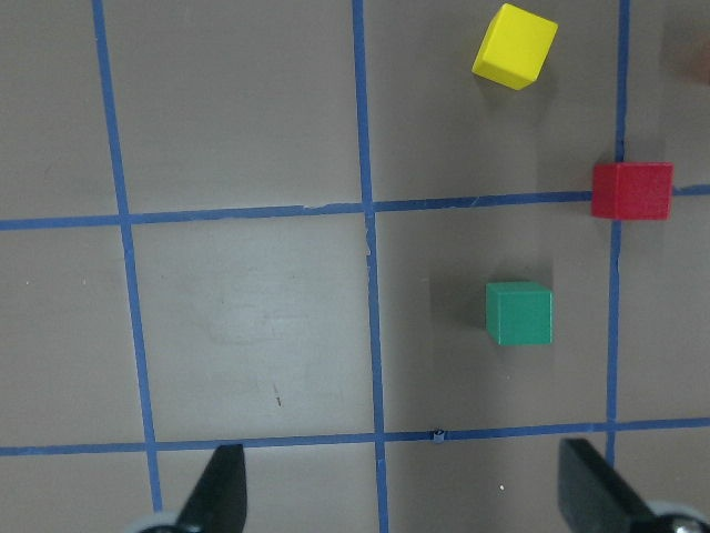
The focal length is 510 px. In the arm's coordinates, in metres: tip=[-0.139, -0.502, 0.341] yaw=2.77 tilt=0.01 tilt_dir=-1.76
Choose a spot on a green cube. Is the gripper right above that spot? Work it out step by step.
Green cube: at (518, 305)
Where the gripper would land: (374, 289)
Error right in the picture ≈ 0.129 m
Error up in the picture ≈ -0.010 m
Picture right, in the arm's axes = (cos(yaw), sin(yaw)) = (cos(2.77), sin(2.77)) = (-0.932, 0.363)
Picture up, in the arm's axes = (-sin(yaw), cos(yaw)) = (-0.363, -0.932)
Move = error right · picture right + error up · picture up = 0.129 · (-0.932, 0.363) + (-0.010) · (-0.363, -0.932) = (-0.117, 0.056) m
New position = tip + move = (-0.139, -0.502) + (-0.117, 0.056) = (-0.256, -0.446) m
Distance to move = √((-0.117)² + 0.056²) = 0.130 m
Lined up (within 0.02 m)? 0.130 ≥ 0.02, so no
